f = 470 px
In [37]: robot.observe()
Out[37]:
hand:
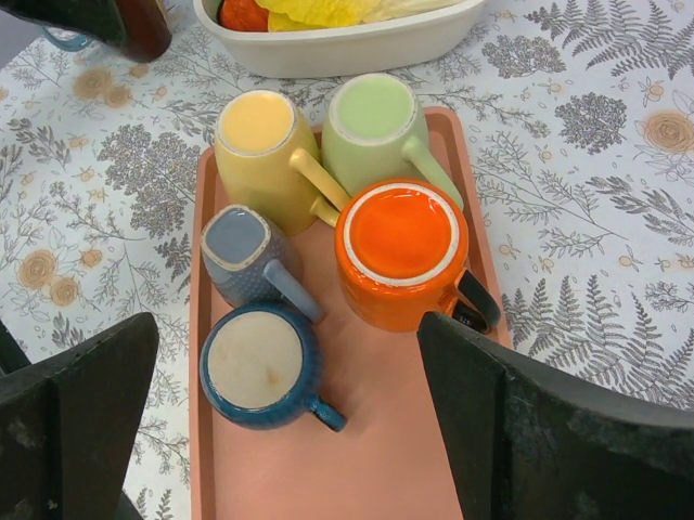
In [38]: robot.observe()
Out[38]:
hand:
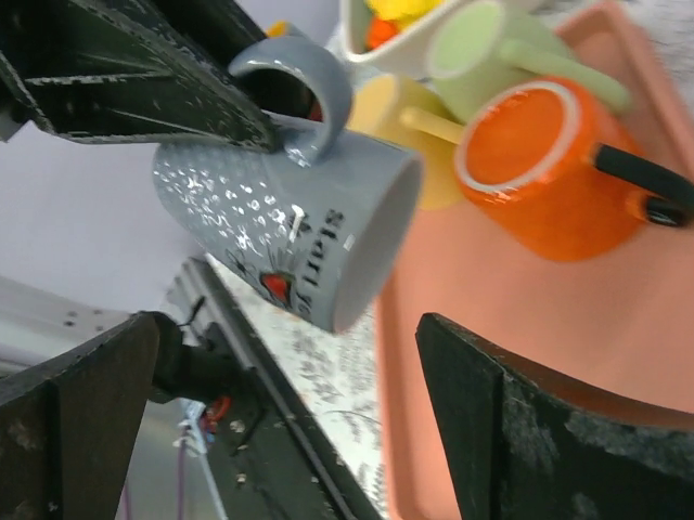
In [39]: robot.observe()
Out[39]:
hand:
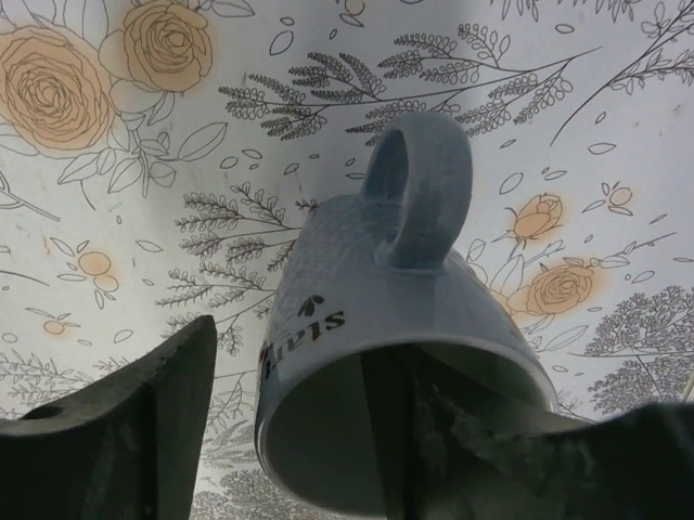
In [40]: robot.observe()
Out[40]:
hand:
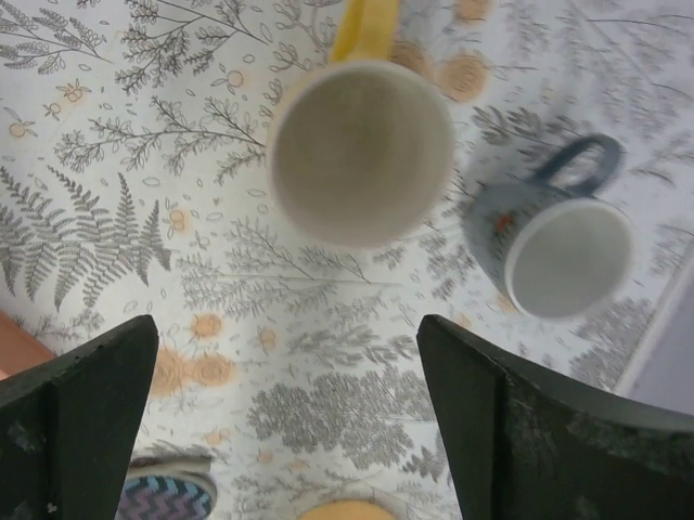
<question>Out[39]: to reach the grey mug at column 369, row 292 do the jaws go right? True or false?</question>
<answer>true</answer>
